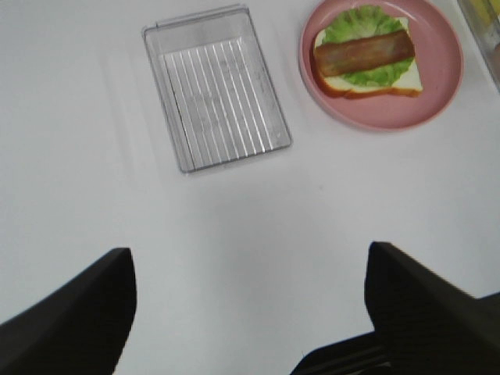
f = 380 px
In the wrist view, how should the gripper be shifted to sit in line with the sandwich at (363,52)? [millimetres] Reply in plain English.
Before approaching the sandwich at (363,52), the arm must first move 150mm to the right and 38mm up.
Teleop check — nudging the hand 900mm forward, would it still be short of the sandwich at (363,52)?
No
